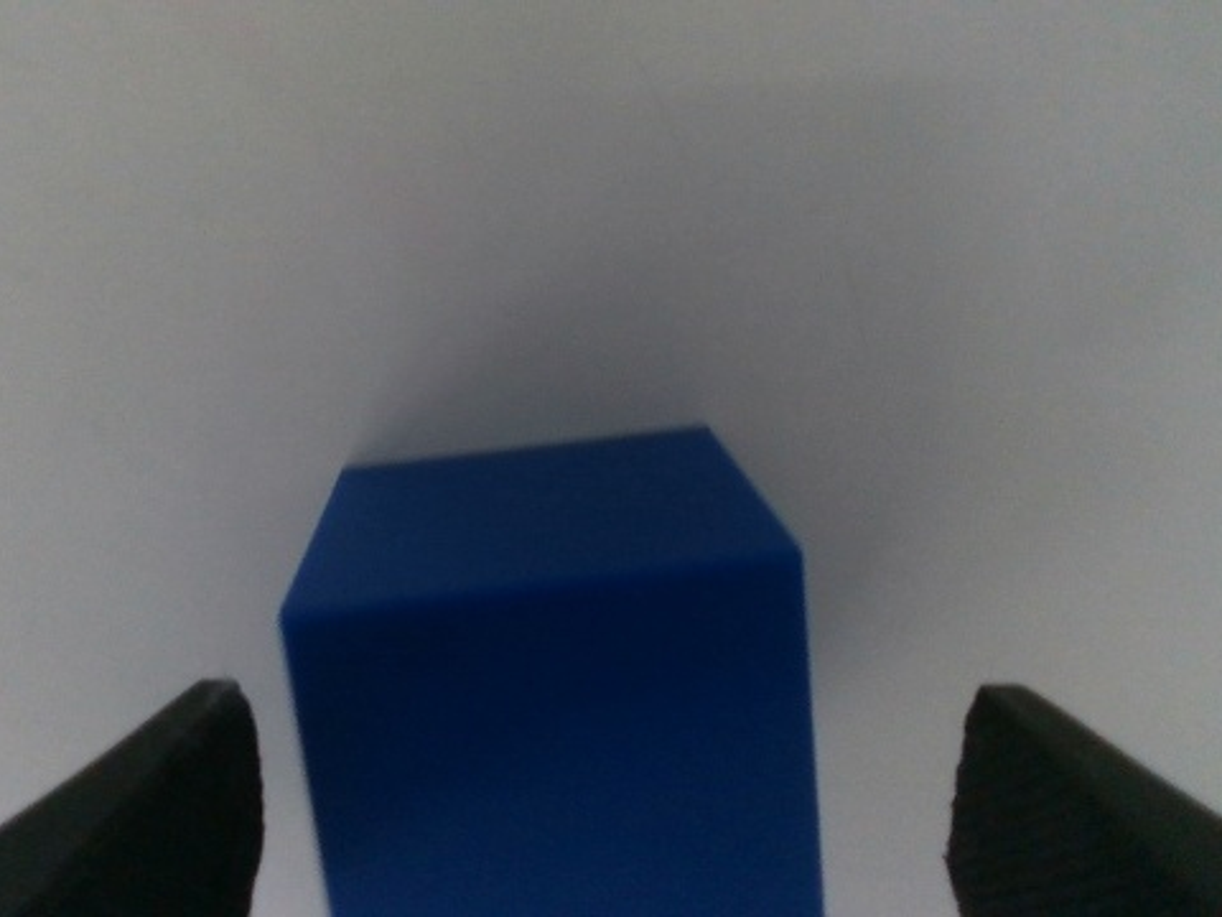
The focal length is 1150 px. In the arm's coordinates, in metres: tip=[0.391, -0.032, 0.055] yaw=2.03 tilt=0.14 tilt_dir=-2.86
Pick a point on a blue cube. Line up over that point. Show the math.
Blue cube: pixel (551, 676)
Spot straight below the gripper: (612, 747)
Offset right in the image: about -0.007 m
Offset up in the image: about 0.009 m
Image right, in the arm's axes = (cos(yaw), sin(yaw)) = (cos(2.03), sin(2.03)) = (-0.443, 0.896)
Image up, in the arm's axes = (-sin(yaw), cos(yaw)) = (-0.896, -0.443)
Move = offset right * image right + offset up * image up = -0.007 * (-0.443, 0.896) + 0.009 * (-0.896, -0.443) = (-0.005, -0.010) m
Goal = tip + move = (0.391, -0.032) + (-0.005, -0.010) = (0.386, -0.042) m
Length of the move = sqrt((-0.005)^2 + (-0.010)^2) = 0.011 m
Lined up to begin with (within 0.02 m)? 0.011 < 0.02, so yes
